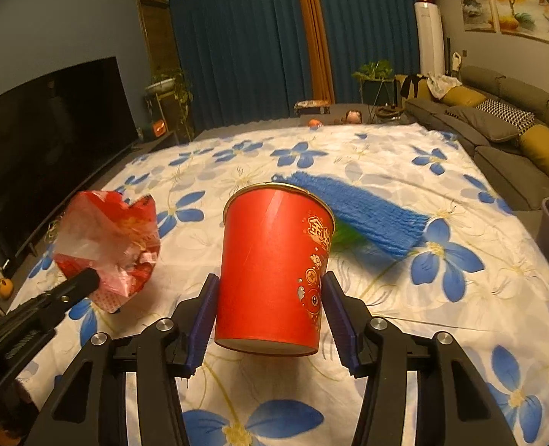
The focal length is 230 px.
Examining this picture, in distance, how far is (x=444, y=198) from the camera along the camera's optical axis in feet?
0.817

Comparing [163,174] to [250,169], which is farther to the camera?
[163,174]

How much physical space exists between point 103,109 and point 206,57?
1928 mm

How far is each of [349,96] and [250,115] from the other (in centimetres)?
140.0

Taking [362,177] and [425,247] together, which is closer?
[425,247]

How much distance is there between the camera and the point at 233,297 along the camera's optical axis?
0.342 feet

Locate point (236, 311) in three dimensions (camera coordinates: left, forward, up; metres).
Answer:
(0.017, 0.100, -0.040)

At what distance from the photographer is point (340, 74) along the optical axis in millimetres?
2555

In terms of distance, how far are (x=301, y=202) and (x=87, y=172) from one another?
1728 millimetres

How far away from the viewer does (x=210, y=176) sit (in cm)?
38.0

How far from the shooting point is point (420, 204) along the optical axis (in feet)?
0.808

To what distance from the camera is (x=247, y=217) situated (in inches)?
4.85

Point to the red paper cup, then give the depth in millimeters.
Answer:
[274,270], 106 millimeters

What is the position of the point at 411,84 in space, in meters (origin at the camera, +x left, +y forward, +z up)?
(-1.500, 1.905, 1.501)

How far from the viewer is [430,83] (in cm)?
177.7

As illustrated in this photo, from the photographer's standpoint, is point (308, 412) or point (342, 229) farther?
point (342, 229)

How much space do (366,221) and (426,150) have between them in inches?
11.64

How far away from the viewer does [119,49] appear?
4.592 ft
